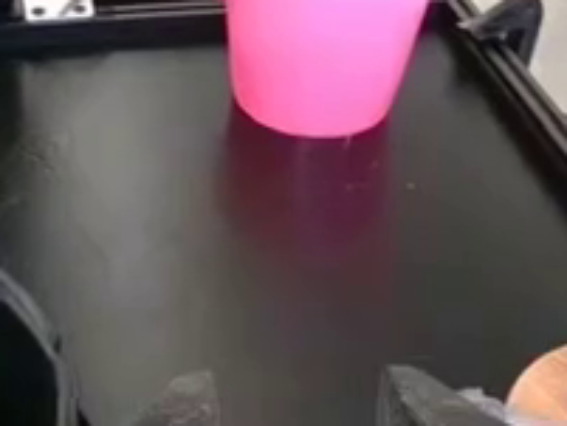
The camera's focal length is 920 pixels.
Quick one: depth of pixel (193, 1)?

27.9 in

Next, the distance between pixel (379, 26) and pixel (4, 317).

12.6 in

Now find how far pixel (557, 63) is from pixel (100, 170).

79.3 in

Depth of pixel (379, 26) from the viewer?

21.8 in

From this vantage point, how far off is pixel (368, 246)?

21.1 in

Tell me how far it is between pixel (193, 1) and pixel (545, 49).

74.4 in

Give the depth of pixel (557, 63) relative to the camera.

94.0 in

